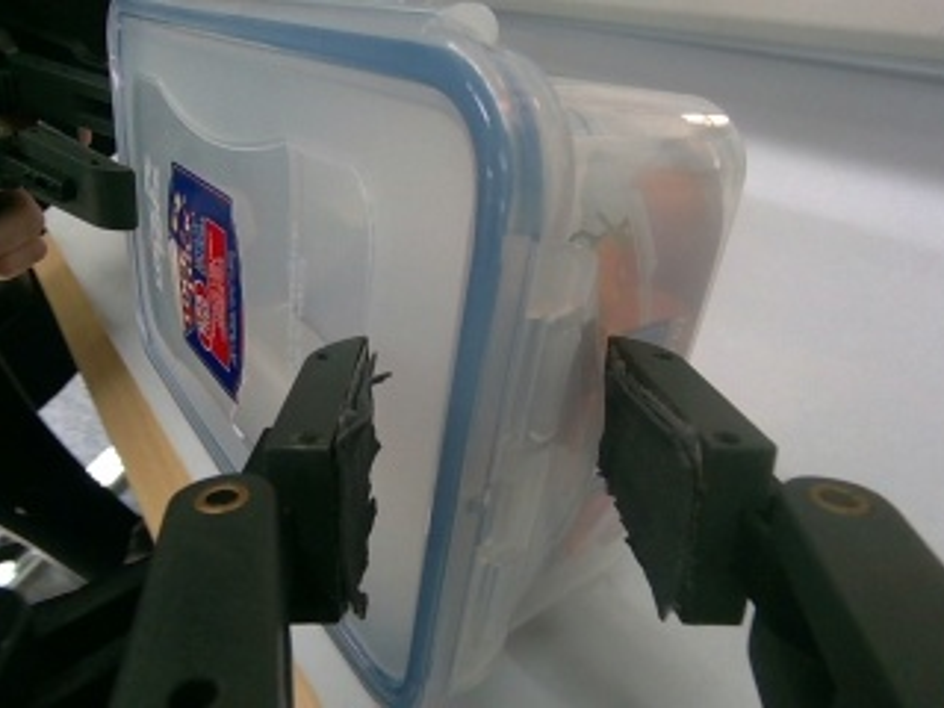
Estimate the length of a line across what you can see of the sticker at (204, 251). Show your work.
True size ≈ 6.9 cm
Edge pixels: (195, 175), (222, 383)
Size in pixels = √((222 − 195)² + (383 − 175)²) = 210 px
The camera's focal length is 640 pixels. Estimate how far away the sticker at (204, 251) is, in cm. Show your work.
Distance = focal length × true size ÷ size in pixels = 640 × 6.9 ÷ 210 = 21.0 cm
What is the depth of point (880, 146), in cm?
20.2
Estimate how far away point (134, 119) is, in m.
0.229
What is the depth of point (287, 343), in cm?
17.6
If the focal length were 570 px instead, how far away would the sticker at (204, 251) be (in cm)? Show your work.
Distance = focal length × true size ÷ size in pixels = 570 × 6.9 ÷ 210 = 18.7 cm
